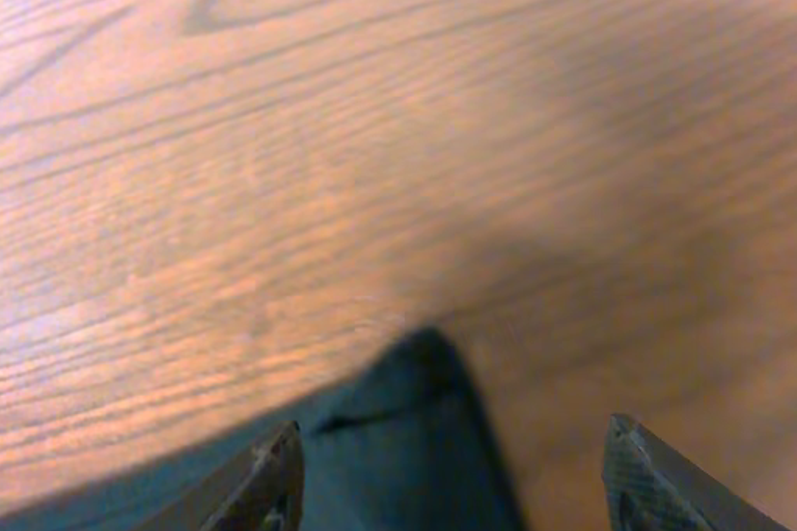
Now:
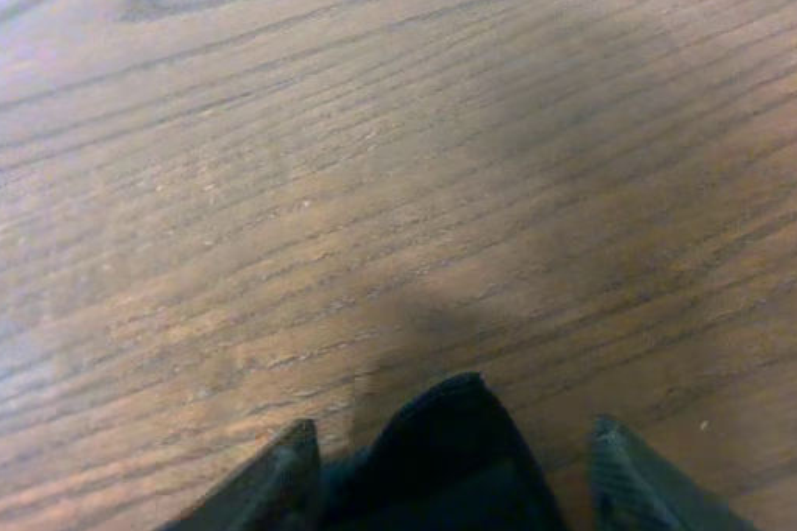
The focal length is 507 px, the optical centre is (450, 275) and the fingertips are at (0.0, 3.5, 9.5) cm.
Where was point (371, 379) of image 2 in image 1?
[368, 329]
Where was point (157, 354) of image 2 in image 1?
[213, 306]
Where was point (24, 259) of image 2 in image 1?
[114, 231]
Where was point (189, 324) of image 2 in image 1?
[236, 285]
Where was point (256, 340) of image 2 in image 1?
[285, 298]
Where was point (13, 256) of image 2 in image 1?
[106, 229]
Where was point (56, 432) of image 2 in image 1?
[142, 361]
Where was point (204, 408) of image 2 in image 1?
[246, 347]
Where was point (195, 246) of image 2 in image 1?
[240, 225]
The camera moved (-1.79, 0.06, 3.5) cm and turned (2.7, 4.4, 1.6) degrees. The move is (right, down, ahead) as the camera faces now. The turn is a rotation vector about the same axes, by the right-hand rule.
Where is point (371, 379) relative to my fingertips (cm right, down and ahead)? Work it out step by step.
Same point in image 1: (368, 329)
Lens distortion: small
Without the rotation = (368, 329) rotated by (-2.7, -4.4, -1.6) degrees = (329, 357)
Disparity in x = 329 - 371 = -42 px
Pixels from centre = 329 - 450 = -121 px
Depth = (focal length × move right - pixels from centre × move ahead) / disparity = (507 × (-1.79) - (-121) × 3.5) / (-42) = (-907.53 - (-423.5)) / (-42) = -484.03 / (-42) = 11.5 cm
Right of the camera = (x - centre x) × depth / focal length = (371 - 450) × 11.5 / 507 = -1.8 cm
Down from the camera = (y - centre y) × depth / focal length = (379 - 275) × 11.5 / 507 = 2.4 cm
Offset = (right, down, depth) - fingertips = (-1.8, 2.4, 11.5) - (0.0, 3.5, 9.5) = (-1.8, -1.1, 2.0) cm
Would the fingertips close on that exact spot? no
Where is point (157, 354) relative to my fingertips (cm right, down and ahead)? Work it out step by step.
Same point in image 1: (213, 306)
Lens distortion: small
Without the rotation = (213, 306) rotated by (-2.7, -4.4, -1.6) degrees = (164, 339)
Disparity in y = 339 - 354 = -15 px
Pixels from centre = 339 - 275 = 64 px
Depth = (focal length × move down - pixels from centre × move ahead) / disparity = (507 × 0.06 - 64 × 3.5) / (-15) = (30.42 - 224) / (-15) = -193.58 / (-15) = 12.9 cm
Right of the camera = (x - centre x) × depth / focal length = (157 - 450) × 12.9 / 507 = -7.5 cm
Down from the camera = (y - centre y) × depth / focal length = (354 - 275) × 12.9 / 507 = 2.0 cm
Offset = (right, down, depth) - fingertips = (-7.5, 2.0, 12.9) - (0.0, 3.5, 9.5) = (-7.5, -1.5, 3.4) cm
Would the fingertips close on that exact spot? no
